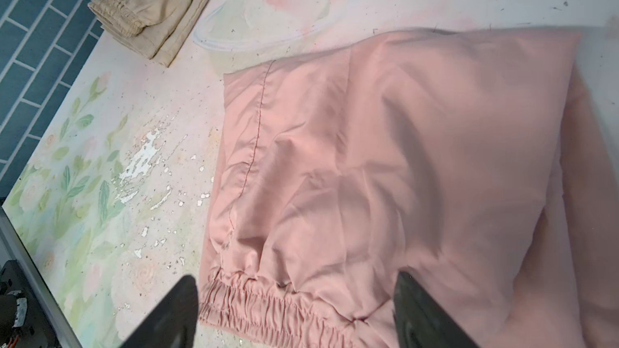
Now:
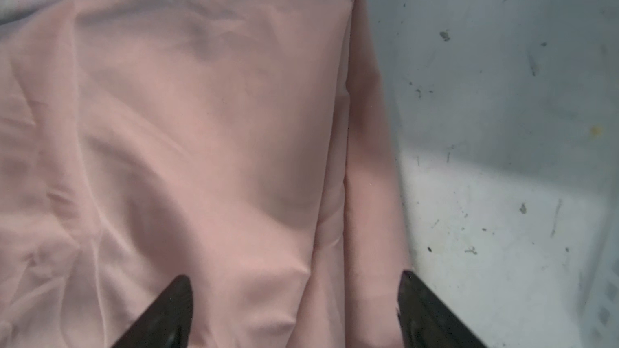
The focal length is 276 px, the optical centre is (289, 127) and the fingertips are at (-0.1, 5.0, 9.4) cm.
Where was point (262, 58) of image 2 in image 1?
[515, 61]
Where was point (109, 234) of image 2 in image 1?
[376, 162]
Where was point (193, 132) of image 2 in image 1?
[461, 96]
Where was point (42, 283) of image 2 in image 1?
[316, 189]
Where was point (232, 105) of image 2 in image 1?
[493, 83]
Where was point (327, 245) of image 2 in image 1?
[555, 194]
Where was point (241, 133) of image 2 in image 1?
[495, 100]
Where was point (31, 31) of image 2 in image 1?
[359, 46]
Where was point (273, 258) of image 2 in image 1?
[517, 187]
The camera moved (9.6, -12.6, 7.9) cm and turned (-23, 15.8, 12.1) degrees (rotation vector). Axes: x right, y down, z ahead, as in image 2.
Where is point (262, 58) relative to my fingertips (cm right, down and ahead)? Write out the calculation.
Match in image 1: (515, 61)
Lens distortion: small
Without the rotation = (515, 61) rotated by (23, -15.8, -12.1) degrees = (412, -95)
Disparity in y = -95 - 58 = -153 px
Pixels from centre = -95 - 127 = -222 px
Depth = (focal length · move down - pixels from centre · move ahead) / disparity = (276 · (-12.6) - (-222) · 7.9) / (-153) = (-3477.6 - (-1753.8)) / (-153) = -1723.8 / (-153) = 11.3 cm
Right of the camera = (x - centre x) · depth / focal length = (262 - 289) · 11.3 / 276 = -1.1 cm
Down from the camera = (y - centre y) · depth / focal length = (58 - 127) · 11.3 / 276 = -2.8 cm
From the fingertips = (right, down, depth) - fingertips = (-1.1, -2.8, 11.3) - (-0.1, 5.0, 9.4) = (-1.0, -7.8, 1.9) cm
Would the fingertips close on that exact spot? no
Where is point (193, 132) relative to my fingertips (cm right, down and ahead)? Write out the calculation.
Match in image 1: (461, 96)
Lens distortion: small
Without the rotation = (461, 96) rotated by (23, -15.8, -12.1) degrees = (364, -47)
Disparity in y = -47 - 132 = -179 px
Pixels from centre = -47 - 127 = -174 px
Depth = (focal length · move down - pixels from centre · move ahead) / disparity = (276 · (-12.6) - (-174) · 7.9) / (-179) = (-3477.6 - (-1374.6)) / (-179) = -2103 / (-179) = 11.7 cm
Right of the camera = (x - centre x) · depth / focal length = (193 - 289) · 11.7 / 276 = -4.1 cm
Down from the camera = (y - centre y) · depth / focal length = (132 - 127) · 11.7 / 276 = 0.2 cm
From the fingertips = (right, down, depth) - fingertips = (-4.1, 0.2, 11.7) - (-0.1, 5.0, 9.4) = (-4.0, -4.8, 2.3) cm
Would the fingertips close on that exact spot? no
